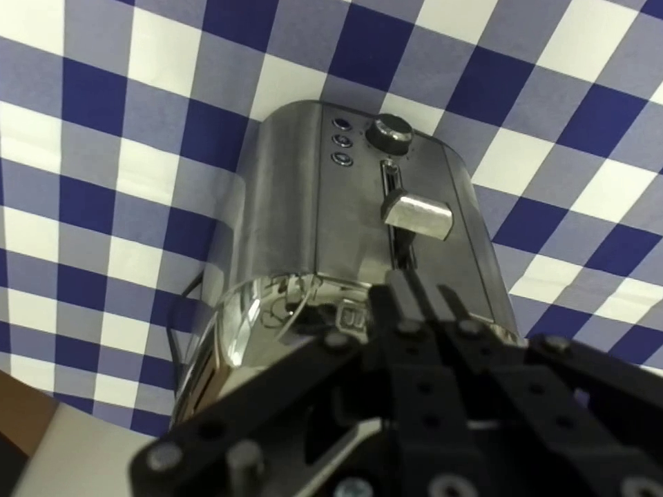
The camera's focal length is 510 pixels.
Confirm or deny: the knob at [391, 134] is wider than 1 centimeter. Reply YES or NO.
YES
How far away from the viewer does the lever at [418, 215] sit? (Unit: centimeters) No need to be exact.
Somewhere near 21 centimeters.
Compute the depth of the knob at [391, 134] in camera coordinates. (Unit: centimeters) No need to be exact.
I'd estimate 28 centimeters.
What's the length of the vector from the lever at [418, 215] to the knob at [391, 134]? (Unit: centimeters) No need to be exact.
It's about 8 centimeters.
